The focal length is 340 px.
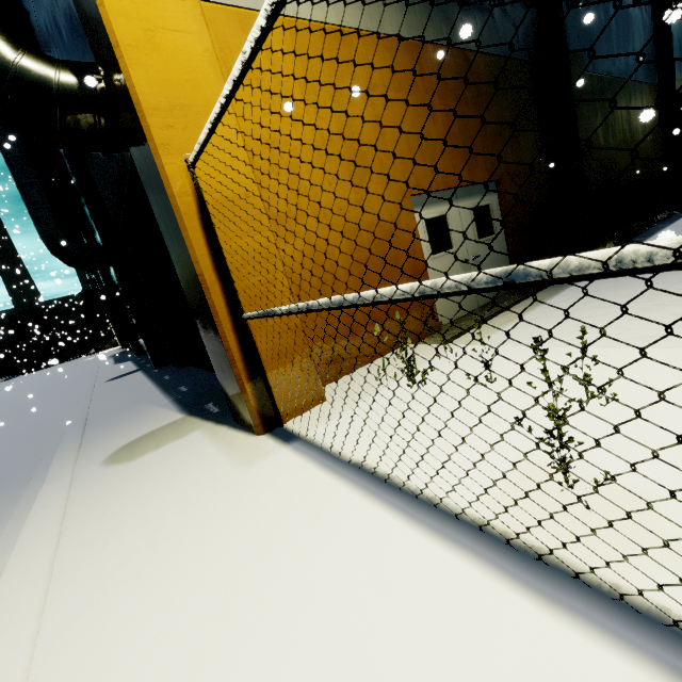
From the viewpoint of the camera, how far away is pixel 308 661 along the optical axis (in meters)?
1.49

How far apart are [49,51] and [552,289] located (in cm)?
1422

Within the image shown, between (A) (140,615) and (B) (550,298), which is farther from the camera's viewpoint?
(B) (550,298)

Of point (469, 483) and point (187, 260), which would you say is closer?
point (469, 483)

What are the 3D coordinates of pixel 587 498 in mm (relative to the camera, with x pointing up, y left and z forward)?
(-864, -1356, 1875)

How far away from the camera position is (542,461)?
225cm

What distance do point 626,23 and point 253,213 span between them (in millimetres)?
16462

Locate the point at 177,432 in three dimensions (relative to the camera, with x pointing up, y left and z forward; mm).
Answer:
(-1323, 2376, 4953)

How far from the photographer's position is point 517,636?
4.43 feet

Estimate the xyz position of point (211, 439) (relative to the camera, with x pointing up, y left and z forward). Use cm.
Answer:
(-123, 162, 427)

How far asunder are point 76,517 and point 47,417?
9.94 meters

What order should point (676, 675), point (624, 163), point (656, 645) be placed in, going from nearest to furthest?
point (676, 675) → point (656, 645) → point (624, 163)

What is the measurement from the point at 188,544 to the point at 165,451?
2151 millimetres

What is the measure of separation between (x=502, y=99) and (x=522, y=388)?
742cm

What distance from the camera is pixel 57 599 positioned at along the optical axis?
90.7 inches

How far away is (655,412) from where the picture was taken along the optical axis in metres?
2.41

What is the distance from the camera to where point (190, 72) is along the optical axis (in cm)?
346

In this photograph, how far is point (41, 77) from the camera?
3.80m

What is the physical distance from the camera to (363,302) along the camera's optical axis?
200 cm

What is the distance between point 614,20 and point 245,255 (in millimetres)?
15682

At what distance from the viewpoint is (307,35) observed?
477 centimetres

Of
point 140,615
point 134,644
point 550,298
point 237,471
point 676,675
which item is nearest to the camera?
point 676,675
